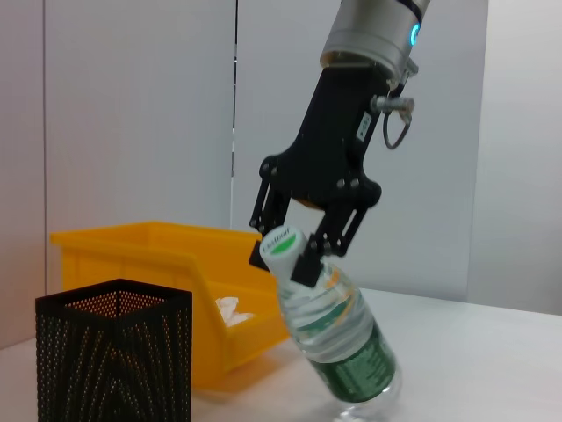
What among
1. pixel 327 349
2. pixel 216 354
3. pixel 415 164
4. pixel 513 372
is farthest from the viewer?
pixel 415 164

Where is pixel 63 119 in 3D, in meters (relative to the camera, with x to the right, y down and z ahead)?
(-0.232, -0.103, 0.594)

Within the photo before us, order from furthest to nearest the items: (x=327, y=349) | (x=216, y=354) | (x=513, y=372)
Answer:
(x=513, y=372) > (x=216, y=354) > (x=327, y=349)

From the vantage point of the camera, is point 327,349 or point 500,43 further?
point 500,43

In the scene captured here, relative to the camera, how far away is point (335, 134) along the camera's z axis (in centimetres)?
34.4

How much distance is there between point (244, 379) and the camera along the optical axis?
494 mm

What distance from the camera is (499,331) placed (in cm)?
65.5

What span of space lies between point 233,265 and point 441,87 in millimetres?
439

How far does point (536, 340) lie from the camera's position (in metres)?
0.628

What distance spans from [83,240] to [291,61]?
504mm

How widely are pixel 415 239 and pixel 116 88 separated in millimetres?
481

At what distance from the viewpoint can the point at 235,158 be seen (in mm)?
925

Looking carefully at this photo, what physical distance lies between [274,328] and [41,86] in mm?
347

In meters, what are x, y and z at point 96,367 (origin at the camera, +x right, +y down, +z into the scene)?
(-0.104, 0.090, 0.315)

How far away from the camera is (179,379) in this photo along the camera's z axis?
357 millimetres

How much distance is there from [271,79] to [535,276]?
1.811 m

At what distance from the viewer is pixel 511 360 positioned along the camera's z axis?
564mm

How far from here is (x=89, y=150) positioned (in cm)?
63.1

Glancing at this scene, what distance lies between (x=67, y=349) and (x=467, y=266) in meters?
0.623

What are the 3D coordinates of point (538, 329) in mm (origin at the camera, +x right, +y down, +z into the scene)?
(327, 144, 671)

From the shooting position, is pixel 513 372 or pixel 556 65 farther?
pixel 556 65

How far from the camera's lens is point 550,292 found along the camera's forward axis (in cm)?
223.7
